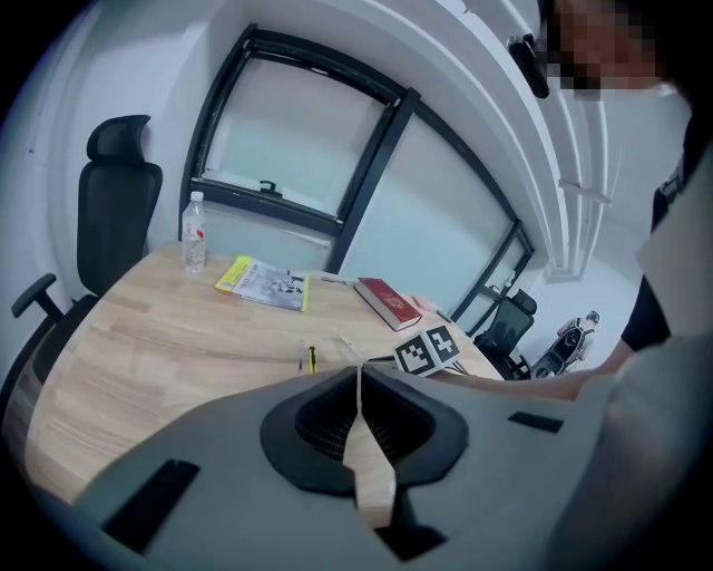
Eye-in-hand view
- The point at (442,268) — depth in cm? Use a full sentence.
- The point at (442,268) is at a depth of 149.3 centimeters.
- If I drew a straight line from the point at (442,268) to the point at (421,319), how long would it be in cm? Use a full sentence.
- In the real scene, the point at (442,268) and the point at (421,319) are separated by 95.6 centimeters, point to point.
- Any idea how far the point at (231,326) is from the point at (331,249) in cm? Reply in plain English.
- Straight-line distance, the point at (231,326) to the point at (331,249): 79.9 centimeters.
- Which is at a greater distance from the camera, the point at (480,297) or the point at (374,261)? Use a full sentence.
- Of the point at (480,297) and the point at (374,261), the one with the larger depth is the point at (480,297).
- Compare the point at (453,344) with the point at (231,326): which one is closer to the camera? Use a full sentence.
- In the comparison between the point at (453,344) and the point at (231,326), the closer to the camera is the point at (453,344).
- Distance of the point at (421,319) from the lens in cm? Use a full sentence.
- Looking through the camera, the point at (421,319) is about 75.3 centimeters away.
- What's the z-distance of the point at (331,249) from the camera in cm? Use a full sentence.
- The point at (331,249) sits 104.6 centimeters from the camera.
